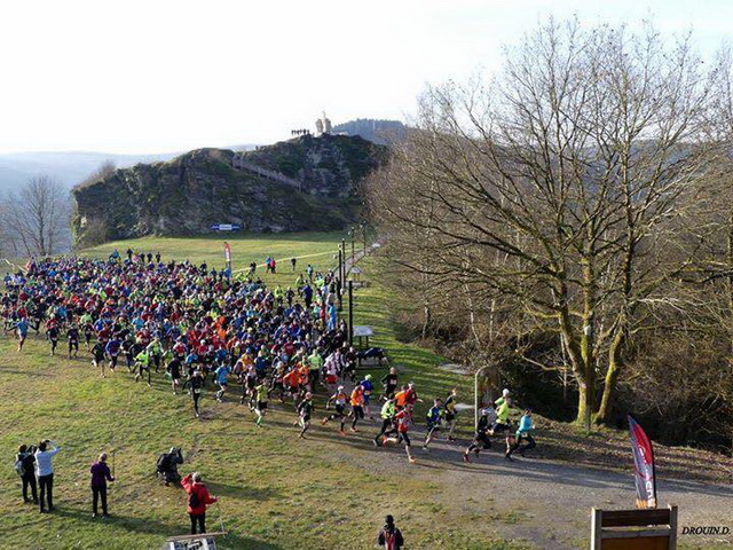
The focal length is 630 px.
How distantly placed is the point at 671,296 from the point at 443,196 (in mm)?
7122

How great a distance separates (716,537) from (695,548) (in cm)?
70

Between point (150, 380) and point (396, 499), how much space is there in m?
12.0

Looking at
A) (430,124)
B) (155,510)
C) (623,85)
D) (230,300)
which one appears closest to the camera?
(155,510)

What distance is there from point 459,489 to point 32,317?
2398 cm

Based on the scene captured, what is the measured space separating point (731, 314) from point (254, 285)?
2295 cm

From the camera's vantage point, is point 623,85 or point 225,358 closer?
point 623,85

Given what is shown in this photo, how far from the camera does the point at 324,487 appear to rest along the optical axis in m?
14.6

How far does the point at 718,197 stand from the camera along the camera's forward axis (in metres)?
16.5

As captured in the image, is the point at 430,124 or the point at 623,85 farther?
the point at 430,124

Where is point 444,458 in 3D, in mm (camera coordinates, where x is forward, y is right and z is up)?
(16328, 2036, -4769)

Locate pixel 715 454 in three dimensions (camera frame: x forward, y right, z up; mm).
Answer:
(17750, 9836, -5055)

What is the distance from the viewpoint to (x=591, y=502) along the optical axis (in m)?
13.7

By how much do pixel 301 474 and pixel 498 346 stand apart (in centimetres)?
1514

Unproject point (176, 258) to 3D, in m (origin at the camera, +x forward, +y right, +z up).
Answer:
(60.16, -18.12, 1.59)

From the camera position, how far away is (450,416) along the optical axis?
1712 cm

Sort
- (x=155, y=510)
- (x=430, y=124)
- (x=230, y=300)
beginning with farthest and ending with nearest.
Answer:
(x=230, y=300) > (x=430, y=124) > (x=155, y=510)

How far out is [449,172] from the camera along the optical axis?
1858cm

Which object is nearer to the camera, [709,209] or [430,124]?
[709,209]

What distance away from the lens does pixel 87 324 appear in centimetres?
2725

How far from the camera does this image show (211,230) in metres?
79.4

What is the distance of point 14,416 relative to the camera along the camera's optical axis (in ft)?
64.7

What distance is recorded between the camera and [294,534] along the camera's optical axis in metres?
12.4
